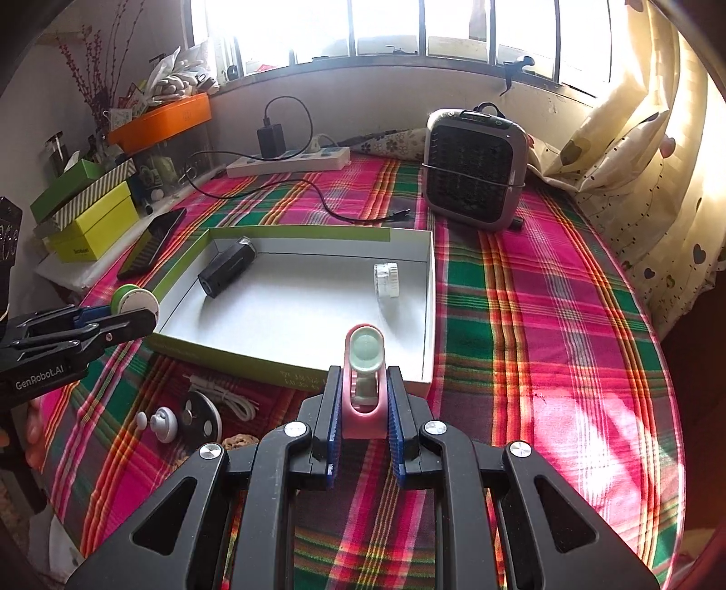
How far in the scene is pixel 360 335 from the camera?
12.1cm

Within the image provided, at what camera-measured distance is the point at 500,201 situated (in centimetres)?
25.5

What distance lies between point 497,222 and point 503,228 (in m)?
0.015

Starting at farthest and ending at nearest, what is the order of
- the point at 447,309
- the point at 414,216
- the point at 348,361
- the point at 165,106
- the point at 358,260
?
the point at 165,106 > the point at 414,216 > the point at 358,260 > the point at 447,309 > the point at 348,361

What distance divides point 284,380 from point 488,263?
0.216m

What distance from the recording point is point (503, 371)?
177mm

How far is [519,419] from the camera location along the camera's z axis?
0.150 m

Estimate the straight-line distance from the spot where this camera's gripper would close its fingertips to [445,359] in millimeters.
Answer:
82

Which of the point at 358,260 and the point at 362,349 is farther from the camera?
the point at 358,260

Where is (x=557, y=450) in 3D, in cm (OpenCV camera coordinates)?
(12.8, 9.5, 13.0)

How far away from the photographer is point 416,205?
1.123ft

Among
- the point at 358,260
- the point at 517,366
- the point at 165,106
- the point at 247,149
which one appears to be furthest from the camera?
the point at 247,149

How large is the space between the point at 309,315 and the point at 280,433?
149 millimetres

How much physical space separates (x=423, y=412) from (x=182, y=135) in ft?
2.335

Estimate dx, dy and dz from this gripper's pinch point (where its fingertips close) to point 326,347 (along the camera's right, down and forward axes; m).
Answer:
(-0.026, -0.005, 0.070)

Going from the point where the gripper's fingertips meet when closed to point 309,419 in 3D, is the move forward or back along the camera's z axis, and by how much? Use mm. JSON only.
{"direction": "back", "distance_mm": 45}

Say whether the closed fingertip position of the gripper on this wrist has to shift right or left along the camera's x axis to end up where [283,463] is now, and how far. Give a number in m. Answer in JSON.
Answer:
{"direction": "left", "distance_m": 0.022}

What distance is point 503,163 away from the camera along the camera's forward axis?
0.227 metres

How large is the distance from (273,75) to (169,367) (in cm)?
61.4

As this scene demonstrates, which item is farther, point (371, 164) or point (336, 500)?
point (371, 164)

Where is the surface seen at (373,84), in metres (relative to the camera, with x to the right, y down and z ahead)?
(0.025, -0.438, 0.429)

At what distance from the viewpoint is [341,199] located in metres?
0.366

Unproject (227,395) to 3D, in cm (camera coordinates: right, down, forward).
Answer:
(-9.1, 6.2, 16.7)

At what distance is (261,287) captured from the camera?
248 mm

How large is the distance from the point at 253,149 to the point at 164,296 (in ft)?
1.712

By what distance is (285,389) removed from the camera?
0.179 meters

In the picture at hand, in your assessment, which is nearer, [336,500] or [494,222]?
[336,500]
